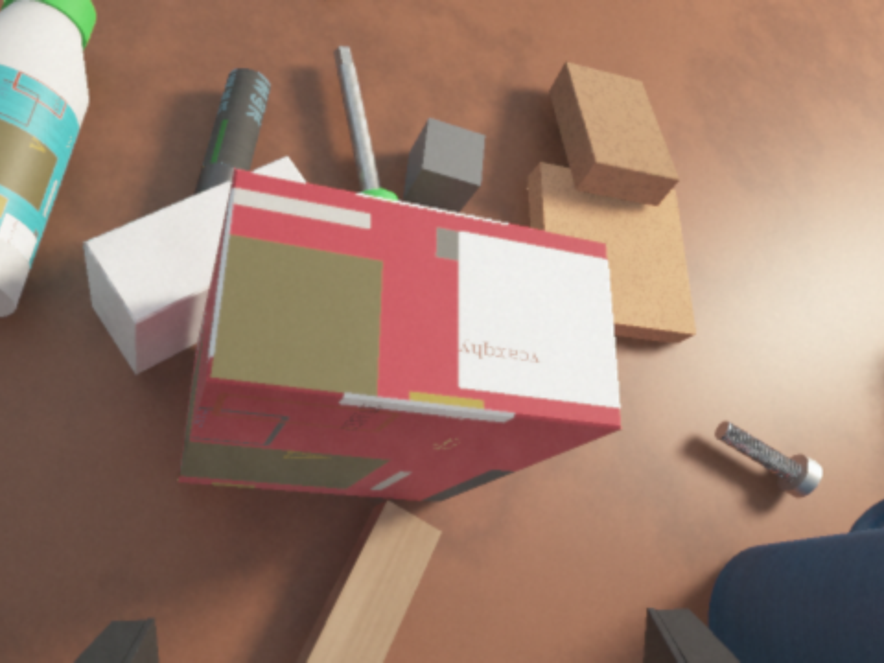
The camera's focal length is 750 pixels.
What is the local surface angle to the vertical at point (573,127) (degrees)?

1

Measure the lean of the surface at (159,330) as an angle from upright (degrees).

0

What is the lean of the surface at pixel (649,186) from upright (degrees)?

14

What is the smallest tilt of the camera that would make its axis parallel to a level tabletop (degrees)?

60

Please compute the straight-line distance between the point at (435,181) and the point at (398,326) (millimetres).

163

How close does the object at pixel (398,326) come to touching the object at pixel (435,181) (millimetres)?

80

